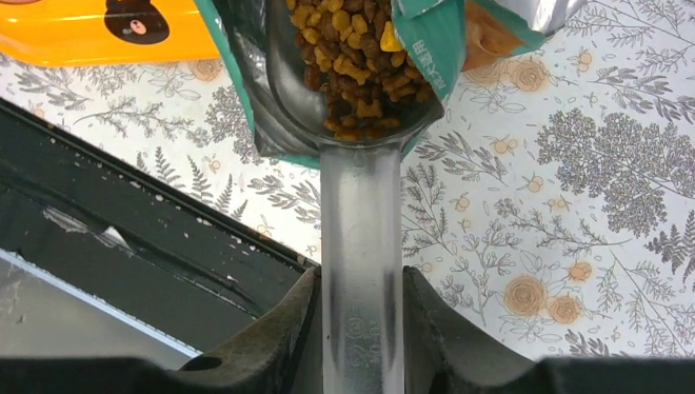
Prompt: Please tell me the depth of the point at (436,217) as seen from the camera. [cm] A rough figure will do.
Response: Around 42 cm

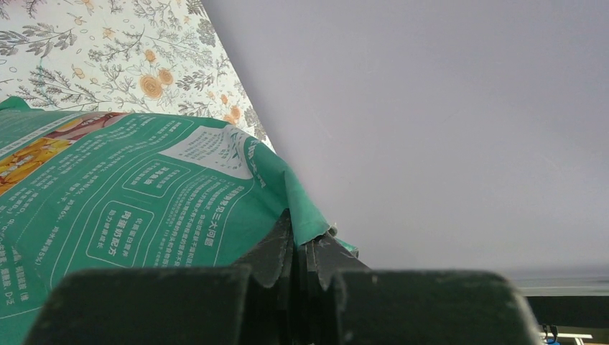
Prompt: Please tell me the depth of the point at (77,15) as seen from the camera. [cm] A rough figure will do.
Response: Around 42 cm

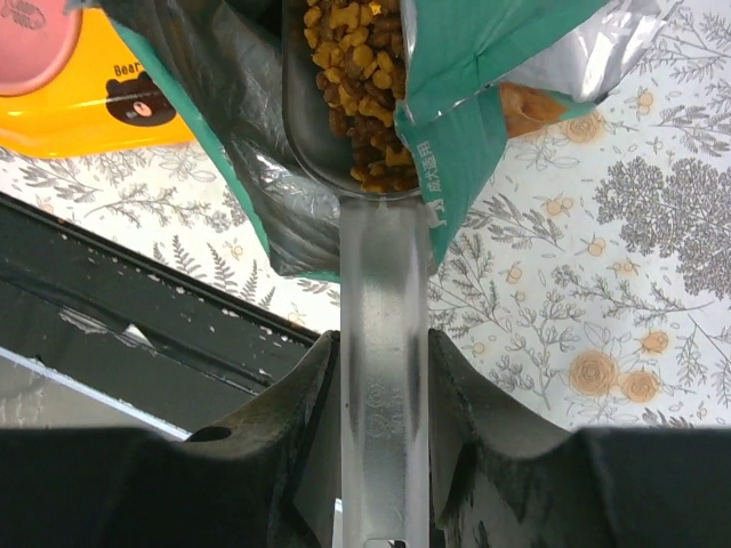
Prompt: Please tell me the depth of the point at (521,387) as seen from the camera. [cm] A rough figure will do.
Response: Around 41 cm

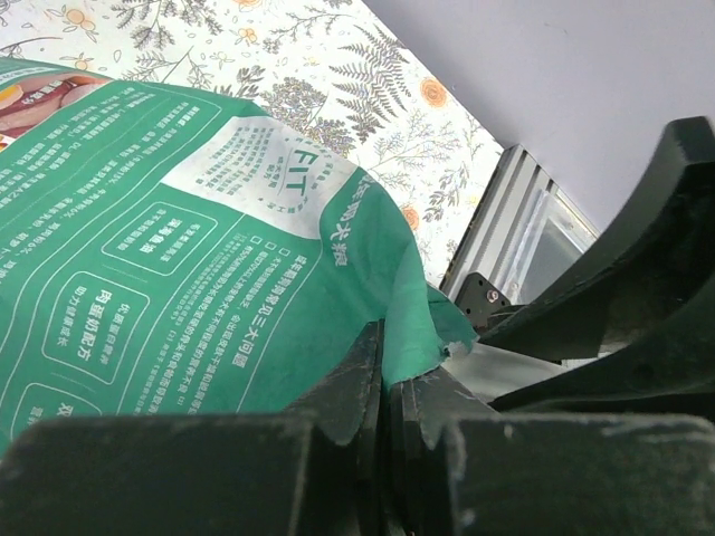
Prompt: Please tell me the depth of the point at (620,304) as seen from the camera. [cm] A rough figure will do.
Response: Around 16 cm

